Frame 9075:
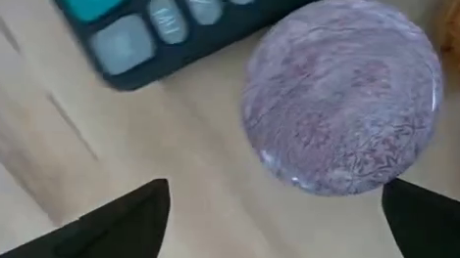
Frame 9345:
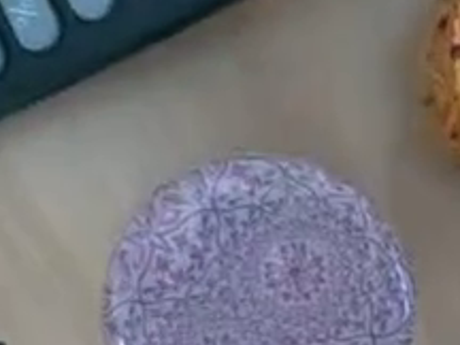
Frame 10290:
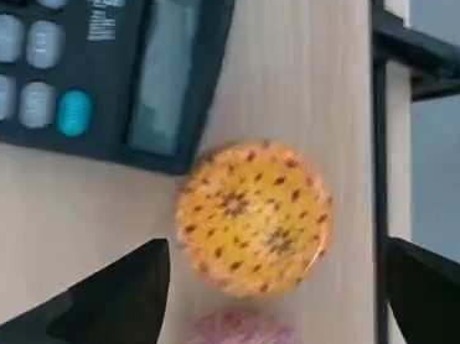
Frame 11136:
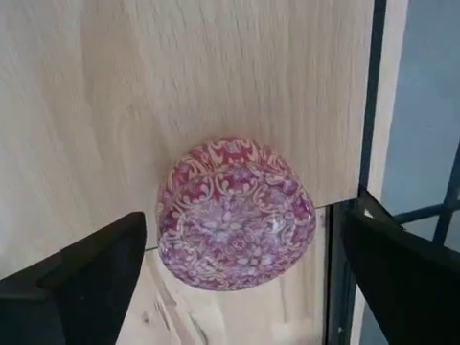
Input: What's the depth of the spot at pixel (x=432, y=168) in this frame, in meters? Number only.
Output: 1.307
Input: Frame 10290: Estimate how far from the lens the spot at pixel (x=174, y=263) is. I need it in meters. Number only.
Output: 0.183
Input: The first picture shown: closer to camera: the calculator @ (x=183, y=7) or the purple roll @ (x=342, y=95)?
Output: purple roll
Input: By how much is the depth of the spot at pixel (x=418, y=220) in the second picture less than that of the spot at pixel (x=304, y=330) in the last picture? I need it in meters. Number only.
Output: 0.107
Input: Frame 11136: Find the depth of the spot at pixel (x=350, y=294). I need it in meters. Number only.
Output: 0.276
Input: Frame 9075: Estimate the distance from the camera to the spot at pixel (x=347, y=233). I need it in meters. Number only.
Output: 0.185
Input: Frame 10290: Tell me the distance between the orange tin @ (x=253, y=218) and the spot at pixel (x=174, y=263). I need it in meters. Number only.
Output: 0.053
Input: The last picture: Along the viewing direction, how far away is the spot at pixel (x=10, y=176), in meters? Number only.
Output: 0.162
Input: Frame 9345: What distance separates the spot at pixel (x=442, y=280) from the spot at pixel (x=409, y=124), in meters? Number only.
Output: 0.042
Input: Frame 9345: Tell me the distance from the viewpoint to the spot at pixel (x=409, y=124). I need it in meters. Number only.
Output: 0.185
